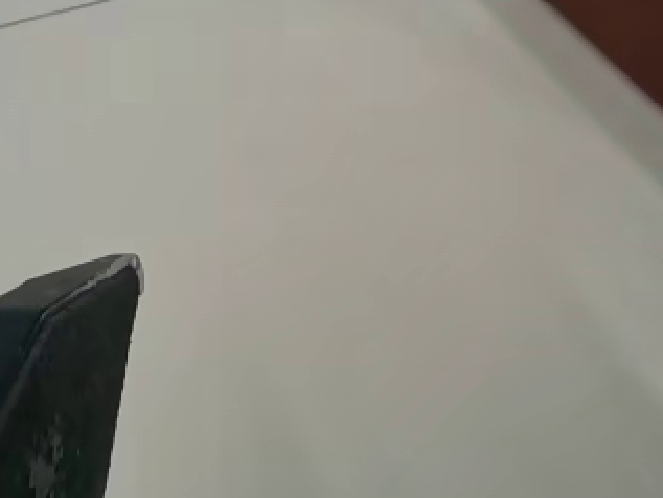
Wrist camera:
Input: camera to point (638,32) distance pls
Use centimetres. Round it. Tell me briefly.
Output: Point (638,32) sits 23cm from the camera.
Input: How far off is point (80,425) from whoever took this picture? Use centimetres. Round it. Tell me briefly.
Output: The camera is separated from point (80,425) by 8cm.
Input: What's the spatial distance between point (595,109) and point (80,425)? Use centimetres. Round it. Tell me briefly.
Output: The 3D distance between point (595,109) and point (80,425) comes to 19cm.
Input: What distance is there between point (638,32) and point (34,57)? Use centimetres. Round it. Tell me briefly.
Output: A string stretched from point (638,32) to point (34,57) would measure 18cm.
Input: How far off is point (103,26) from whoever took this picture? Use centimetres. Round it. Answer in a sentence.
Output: From the look of it, point (103,26) is 27cm from the camera.
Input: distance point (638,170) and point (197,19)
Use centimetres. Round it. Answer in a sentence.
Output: The vector from point (638,170) to point (197,19) has a length of 15cm.
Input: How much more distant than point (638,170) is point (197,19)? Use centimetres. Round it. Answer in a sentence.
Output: Subtracting the depth of point (638,170) from that of point (197,19) gives 5cm.
